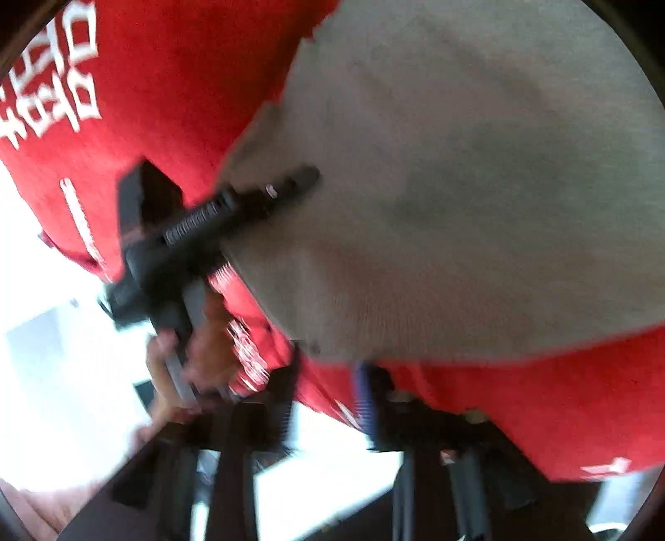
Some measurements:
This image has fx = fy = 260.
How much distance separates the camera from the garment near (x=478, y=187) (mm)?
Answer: 106 mm or so.
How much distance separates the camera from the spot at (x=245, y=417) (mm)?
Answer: 70 mm or so.
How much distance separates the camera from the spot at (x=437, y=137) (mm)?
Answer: 112 mm or so.
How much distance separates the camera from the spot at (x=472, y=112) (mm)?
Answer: 93 mm or so.
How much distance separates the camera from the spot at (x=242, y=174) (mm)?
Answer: 197 mm or so.
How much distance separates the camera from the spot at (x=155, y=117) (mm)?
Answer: 228 mm or so.
